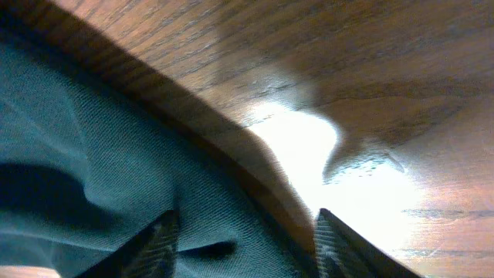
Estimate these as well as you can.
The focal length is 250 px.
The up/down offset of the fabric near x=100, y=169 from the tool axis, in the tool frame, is 15 mm up.
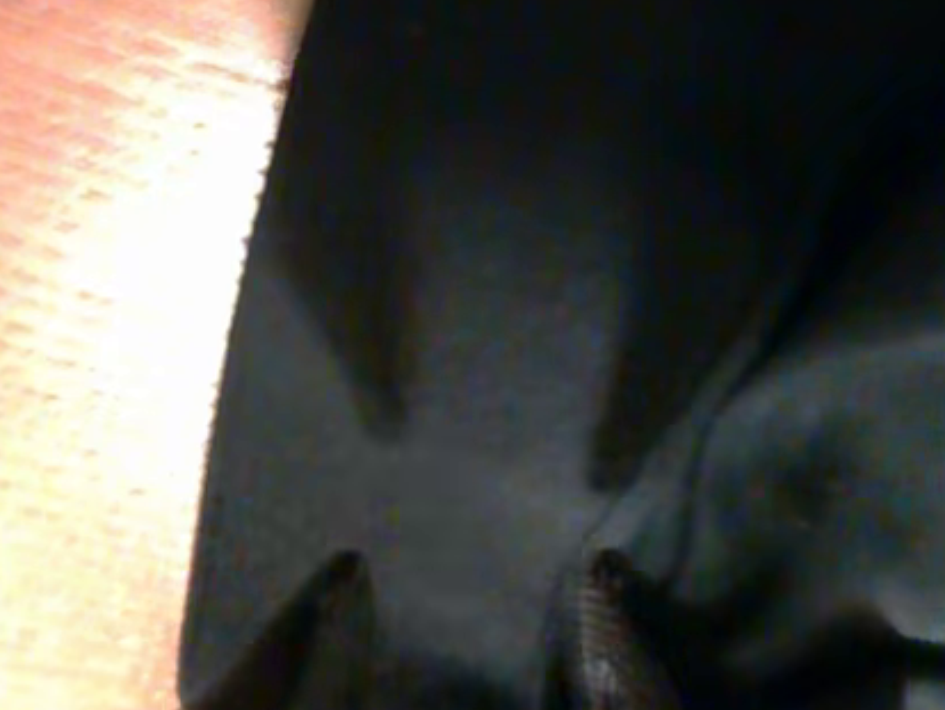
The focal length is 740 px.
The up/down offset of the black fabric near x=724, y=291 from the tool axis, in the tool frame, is 35 mm up.
